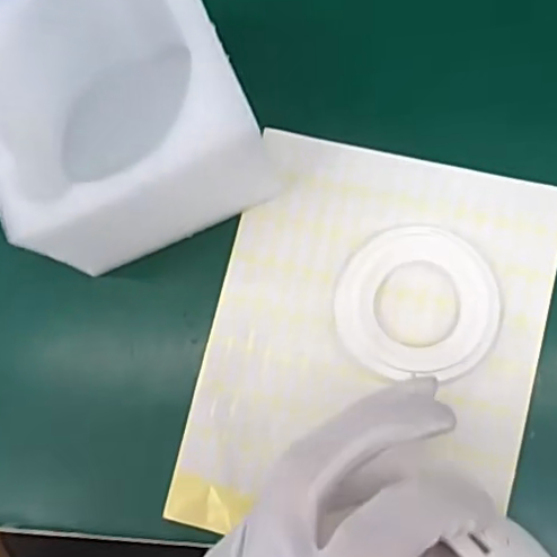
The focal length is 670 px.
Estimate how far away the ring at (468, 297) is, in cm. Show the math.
Edges: (332, 304), (501, 304)
Real size ≈ 7.7 cm
Apparent size = 501 - 332 = 169 px
Distance = focal length · real size / apparent size = 670 · 7.7 / 169 = 30.5 cm
